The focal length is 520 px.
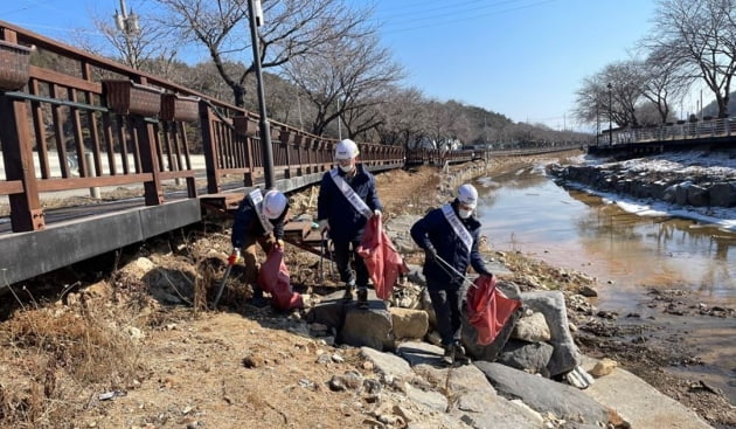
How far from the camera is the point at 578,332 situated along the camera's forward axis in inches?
302

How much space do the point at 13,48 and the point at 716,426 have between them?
266 inches

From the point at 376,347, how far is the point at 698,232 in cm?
1524

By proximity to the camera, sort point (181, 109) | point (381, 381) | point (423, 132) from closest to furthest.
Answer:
point (381, 381)
point (181, 109)
point (423, 132)

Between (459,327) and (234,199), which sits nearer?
(459,327)

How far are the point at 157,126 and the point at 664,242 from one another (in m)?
14.6

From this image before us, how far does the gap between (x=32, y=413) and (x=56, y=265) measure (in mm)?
1219

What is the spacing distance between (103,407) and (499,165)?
70858 millimetres

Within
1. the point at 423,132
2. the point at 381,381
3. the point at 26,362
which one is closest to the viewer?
the point at 26,362

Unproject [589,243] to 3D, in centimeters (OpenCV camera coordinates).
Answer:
(661, 87, 1546)

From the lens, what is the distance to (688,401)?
223 inches

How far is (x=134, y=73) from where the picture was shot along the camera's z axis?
5.10 meters

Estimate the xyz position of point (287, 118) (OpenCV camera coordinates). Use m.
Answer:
(-6.02, -7.20, 38.91)

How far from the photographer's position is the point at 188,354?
3764 mm

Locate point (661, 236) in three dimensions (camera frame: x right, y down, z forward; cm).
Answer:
(908, 69, 1600)

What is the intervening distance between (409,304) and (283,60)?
12464 millimetres

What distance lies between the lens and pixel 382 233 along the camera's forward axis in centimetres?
522

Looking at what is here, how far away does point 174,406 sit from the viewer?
3.05 meters

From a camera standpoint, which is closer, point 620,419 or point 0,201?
point 620,419

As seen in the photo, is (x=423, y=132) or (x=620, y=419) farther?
(x=423, y=132)

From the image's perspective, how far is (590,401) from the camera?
496 centimetres

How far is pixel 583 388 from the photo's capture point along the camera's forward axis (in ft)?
18.7

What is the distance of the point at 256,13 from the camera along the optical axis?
7367mm
